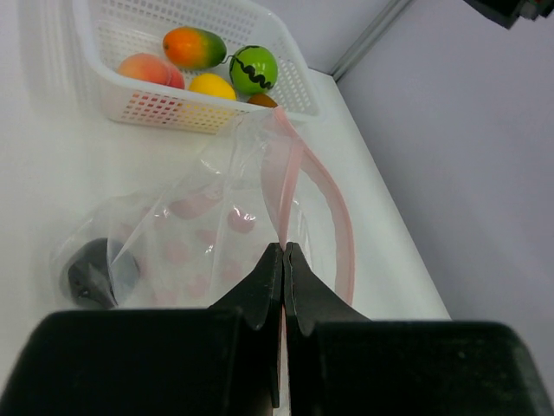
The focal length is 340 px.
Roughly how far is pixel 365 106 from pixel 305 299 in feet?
2.708

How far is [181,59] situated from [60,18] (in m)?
0.168

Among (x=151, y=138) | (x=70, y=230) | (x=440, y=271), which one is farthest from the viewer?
(x=440, y=271)

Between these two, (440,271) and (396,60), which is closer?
(440,271)

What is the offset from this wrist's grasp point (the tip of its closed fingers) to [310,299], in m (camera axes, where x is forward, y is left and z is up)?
(-0.062, -0.006, -0.004)

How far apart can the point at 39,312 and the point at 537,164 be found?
72.3cm

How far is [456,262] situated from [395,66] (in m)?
0.456

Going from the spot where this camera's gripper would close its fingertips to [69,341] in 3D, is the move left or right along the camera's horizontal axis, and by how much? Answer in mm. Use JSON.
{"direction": "left", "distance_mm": 21}

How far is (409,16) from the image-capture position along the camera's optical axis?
748mm

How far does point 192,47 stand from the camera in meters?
0.511

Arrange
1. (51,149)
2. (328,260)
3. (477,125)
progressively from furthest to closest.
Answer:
(477,125) > (328,260) > (51,149)

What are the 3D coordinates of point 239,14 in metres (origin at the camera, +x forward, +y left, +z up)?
(0.587, 0.074, 0.340)

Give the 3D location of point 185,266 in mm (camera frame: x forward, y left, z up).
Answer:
(326, 93, -56)

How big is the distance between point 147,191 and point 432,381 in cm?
42.2

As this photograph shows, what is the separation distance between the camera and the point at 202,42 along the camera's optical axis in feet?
1.711

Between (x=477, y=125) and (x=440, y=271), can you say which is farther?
(x=440, y=271)

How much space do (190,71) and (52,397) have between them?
594 mm

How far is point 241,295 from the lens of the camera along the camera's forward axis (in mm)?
89

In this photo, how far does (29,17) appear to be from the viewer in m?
0.442

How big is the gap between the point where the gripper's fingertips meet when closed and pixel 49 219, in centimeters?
30.0

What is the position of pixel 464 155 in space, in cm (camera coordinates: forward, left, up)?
(65.9, -35.9, 10.4)

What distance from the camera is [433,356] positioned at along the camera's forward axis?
0.103ft

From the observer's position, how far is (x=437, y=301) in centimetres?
65.0

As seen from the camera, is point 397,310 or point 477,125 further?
point 477,125

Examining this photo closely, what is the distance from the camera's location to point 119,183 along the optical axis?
0.400 meters

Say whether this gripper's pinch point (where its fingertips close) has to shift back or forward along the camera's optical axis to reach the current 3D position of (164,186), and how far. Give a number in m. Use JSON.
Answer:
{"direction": "forward", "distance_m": 0.280}

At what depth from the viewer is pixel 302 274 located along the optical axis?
0.107 meters
